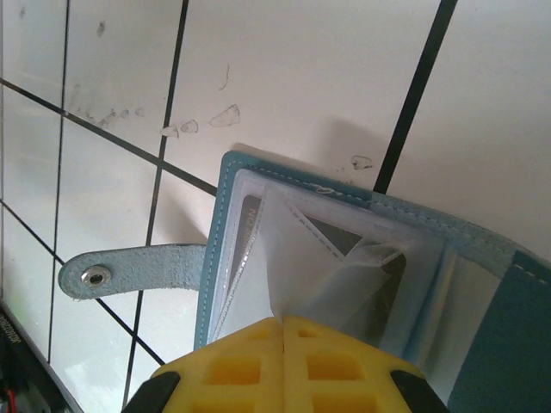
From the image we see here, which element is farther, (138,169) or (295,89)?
(138,169)

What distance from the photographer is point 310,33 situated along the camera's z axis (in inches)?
4.17

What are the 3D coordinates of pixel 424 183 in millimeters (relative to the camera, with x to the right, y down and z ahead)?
(40, -7, 92)

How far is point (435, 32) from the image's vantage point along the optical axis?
0.086m

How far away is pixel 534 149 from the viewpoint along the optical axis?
77mm

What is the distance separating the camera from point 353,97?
100 millimetres

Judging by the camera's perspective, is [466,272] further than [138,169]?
No

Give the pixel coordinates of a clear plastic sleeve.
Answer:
(318, 258)

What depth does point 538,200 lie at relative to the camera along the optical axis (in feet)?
0.255

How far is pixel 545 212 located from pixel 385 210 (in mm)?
36

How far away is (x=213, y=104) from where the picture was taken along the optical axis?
0.133 meters

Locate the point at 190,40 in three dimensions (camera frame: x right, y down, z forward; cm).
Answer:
(-3.4, -6.8, 13.6)

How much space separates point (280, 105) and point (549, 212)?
81 mm

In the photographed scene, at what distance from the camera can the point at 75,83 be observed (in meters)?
0.194

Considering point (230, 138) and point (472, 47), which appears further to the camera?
point (230, 138)

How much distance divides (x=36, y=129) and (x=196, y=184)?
0.535 feet

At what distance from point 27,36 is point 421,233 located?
270 mm

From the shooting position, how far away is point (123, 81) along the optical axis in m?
0.166
